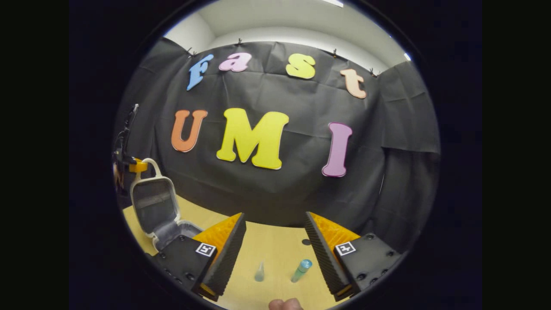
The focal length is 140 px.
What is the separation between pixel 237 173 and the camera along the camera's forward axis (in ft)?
2.469

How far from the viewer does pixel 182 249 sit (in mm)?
61

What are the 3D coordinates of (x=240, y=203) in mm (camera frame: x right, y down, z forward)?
(-191, 234, 795)

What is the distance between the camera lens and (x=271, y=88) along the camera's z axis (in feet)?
2.242

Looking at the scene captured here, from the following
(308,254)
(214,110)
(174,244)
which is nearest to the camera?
(174,244)

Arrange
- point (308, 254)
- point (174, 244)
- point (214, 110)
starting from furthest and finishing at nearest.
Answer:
point (214, 110)
point (308, 254)
point (174, 244)

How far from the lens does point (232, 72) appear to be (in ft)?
2.172

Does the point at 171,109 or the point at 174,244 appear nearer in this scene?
the point at 174,244

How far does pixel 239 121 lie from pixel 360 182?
81.1 cm

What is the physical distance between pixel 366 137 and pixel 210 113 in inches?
37.48

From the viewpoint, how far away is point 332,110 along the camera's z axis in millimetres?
692

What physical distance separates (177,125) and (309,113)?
78.2 cm

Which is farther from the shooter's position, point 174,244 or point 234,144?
point 234,144

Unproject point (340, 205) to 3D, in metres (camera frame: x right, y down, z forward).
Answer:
(0.404, 0.250, 0.757)

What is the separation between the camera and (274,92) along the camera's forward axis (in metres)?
0.686

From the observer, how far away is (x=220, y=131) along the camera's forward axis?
2.428 ft

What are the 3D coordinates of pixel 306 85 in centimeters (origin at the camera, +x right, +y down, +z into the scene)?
(19.2, -54.5, 67.2)

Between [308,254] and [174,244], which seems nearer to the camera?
[174,244]

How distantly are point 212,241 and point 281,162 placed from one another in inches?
26.31

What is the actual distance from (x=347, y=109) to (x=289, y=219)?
2.685 feet

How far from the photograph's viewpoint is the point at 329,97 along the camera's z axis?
68.2 centimetres

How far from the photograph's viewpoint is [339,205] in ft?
2.483

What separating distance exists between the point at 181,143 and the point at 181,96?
35.6 cm
